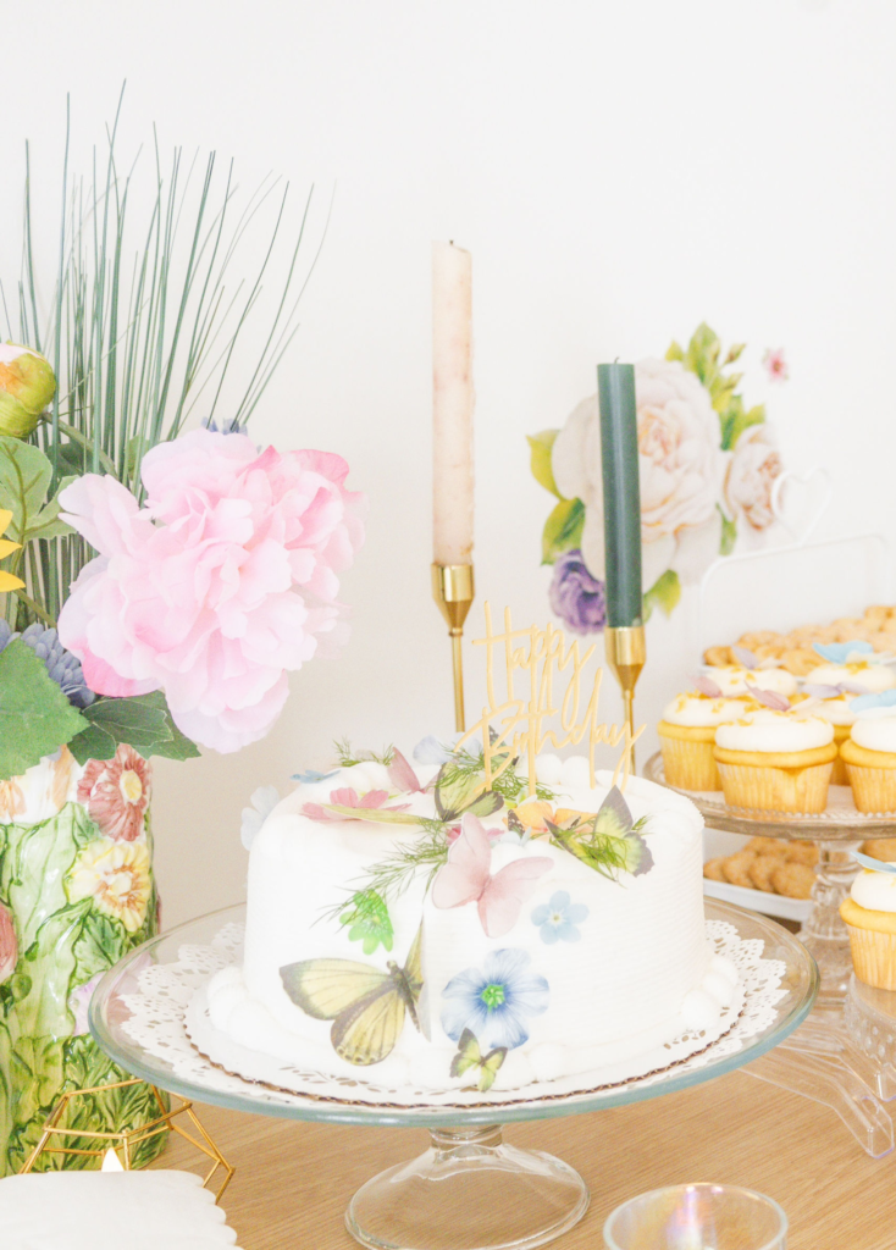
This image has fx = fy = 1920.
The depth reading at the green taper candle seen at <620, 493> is 113 cm.
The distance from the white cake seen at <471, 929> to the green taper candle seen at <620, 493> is 37 cm.
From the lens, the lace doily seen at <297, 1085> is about 83 cm away.
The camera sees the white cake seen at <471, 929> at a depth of 83 cm.
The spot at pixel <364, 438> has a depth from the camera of 125 cm.
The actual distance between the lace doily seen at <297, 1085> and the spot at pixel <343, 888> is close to 9 cm.
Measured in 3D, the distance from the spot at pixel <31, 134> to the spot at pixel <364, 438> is 29 cm.
